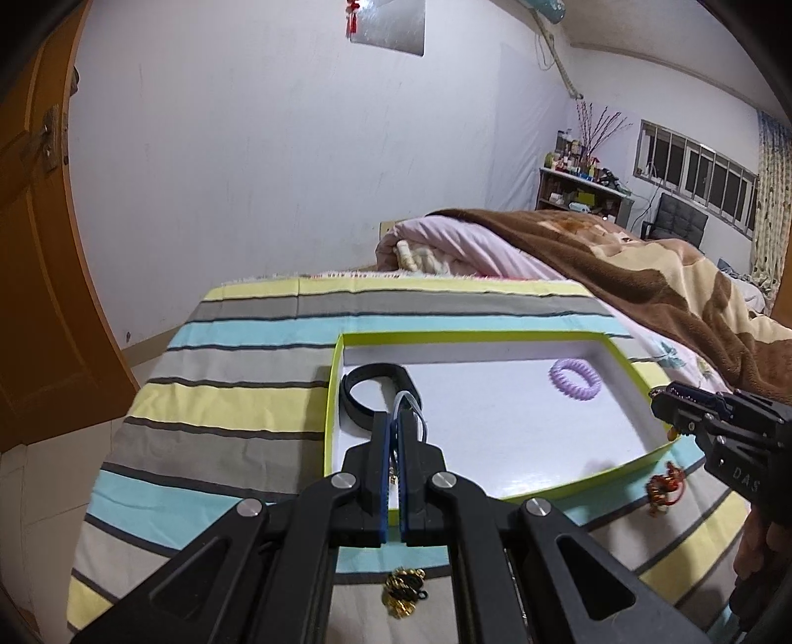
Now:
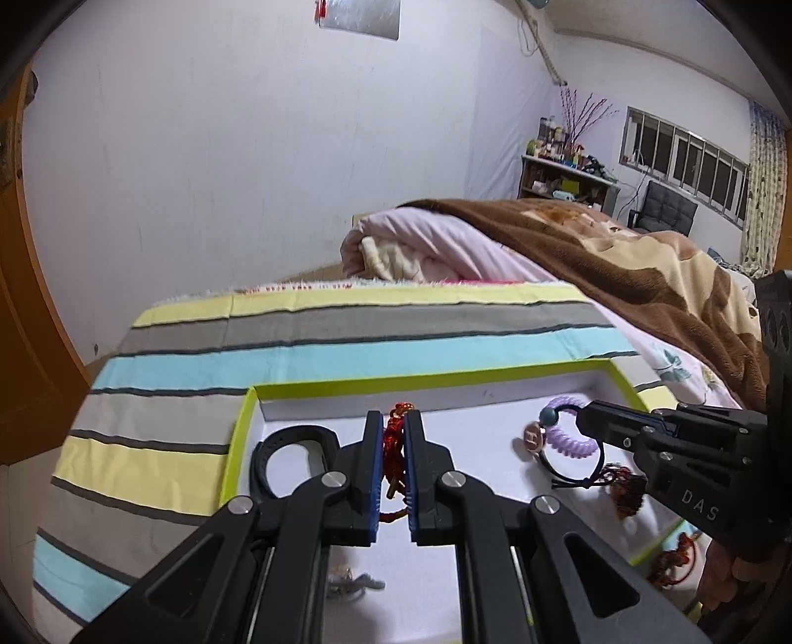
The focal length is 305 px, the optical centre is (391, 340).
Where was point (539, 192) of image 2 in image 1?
[556, 204]
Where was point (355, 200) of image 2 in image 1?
[383, 207]
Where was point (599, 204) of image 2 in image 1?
[614, 216]
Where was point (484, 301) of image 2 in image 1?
[505, 292]
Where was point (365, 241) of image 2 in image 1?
[400, 243]
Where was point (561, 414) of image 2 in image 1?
[567, 371]
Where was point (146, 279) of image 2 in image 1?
[182, 272]
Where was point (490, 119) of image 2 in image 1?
[509, 132]
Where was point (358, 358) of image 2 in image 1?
[411, 326]
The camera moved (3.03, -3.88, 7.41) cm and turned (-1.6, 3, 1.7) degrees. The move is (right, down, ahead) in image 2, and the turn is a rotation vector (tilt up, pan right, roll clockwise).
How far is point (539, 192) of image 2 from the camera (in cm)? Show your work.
Match in image 1: (556, 204)
Lens distortion: too large to triangulate
Estimated depth ~ 189.0 cm
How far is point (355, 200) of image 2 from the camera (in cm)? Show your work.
Match in image 1: (383, 207)
Lens distortion: too large to triangulate
Estimated depth ~ 125.8 cm
